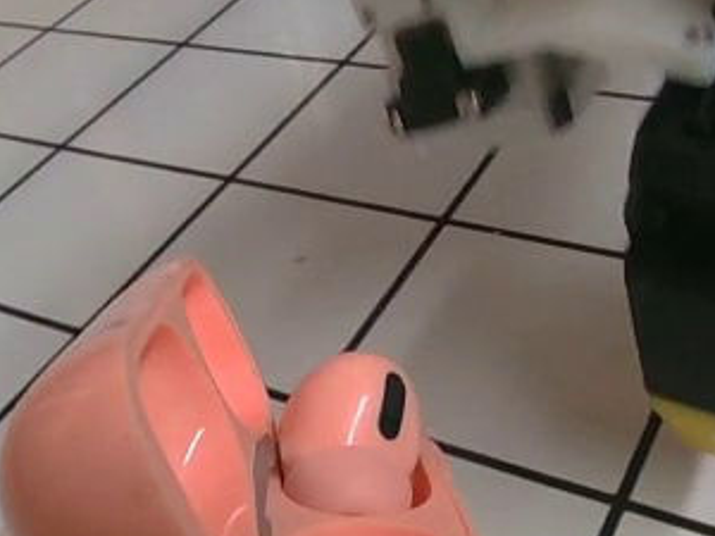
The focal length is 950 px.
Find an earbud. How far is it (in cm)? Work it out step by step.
Location: (351, 422)
Edge pixels: (277, 435), (420, 435)
Span in the image = 420 − 277 = 143 px
Physical span ≈ 1.5 cm
Distance from the camera = focal length × physical span ÷ span in the image = 950 × 1.5 ÷ 143 = 10.0 cm
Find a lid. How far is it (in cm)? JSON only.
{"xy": [139, 446], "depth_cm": 5.8}
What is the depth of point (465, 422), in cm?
28.5
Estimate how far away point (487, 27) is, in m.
0.195
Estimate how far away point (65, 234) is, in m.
0.395
